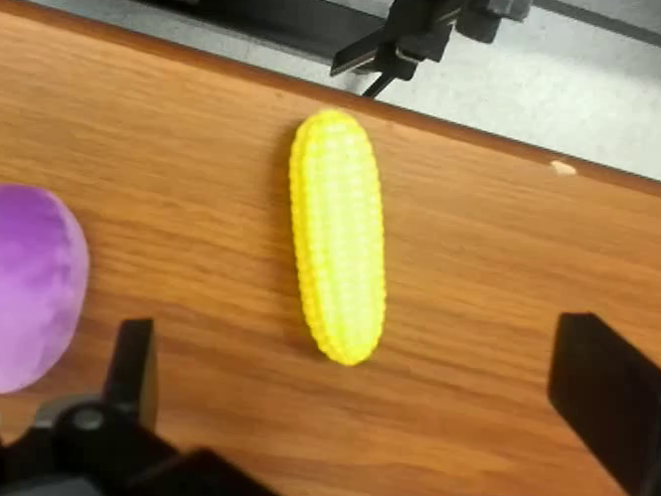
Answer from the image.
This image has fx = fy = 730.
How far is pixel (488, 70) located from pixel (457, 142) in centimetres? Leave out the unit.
77.1
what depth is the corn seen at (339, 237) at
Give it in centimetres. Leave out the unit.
27.3
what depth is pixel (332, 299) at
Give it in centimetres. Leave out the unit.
27.8
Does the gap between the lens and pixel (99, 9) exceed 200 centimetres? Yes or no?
no
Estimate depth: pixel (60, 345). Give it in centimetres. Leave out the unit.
23.3
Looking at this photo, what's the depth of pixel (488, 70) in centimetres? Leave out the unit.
103.0
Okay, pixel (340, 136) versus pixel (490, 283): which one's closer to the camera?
pixel (340, 136)
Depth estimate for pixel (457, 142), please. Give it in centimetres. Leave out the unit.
30.1
